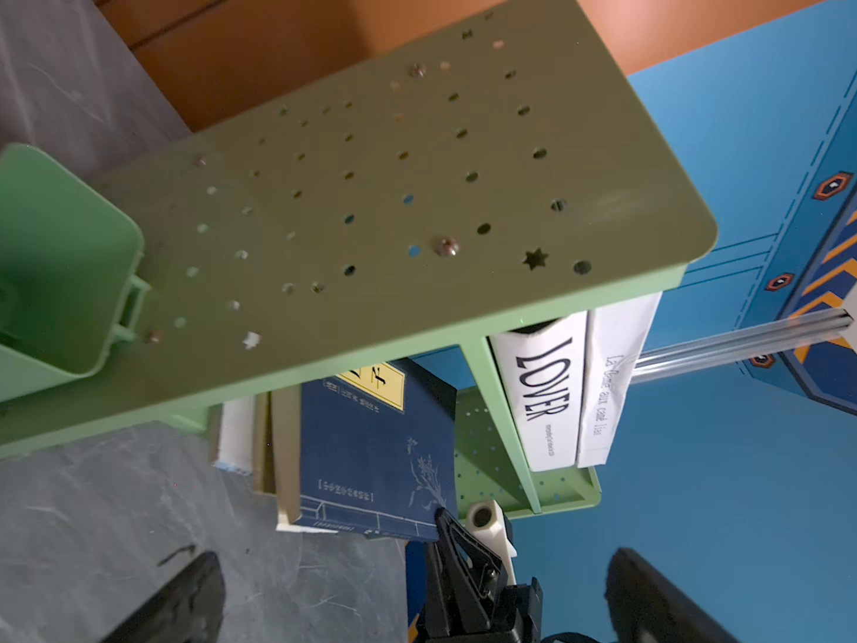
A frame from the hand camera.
**Question:** How far am I from the little green cup at column 20, row 276, measured at the fingertips?
A. 131 mm
B. 88 mm
C. 195 mm
D. 291 mm
**Answer:** D.

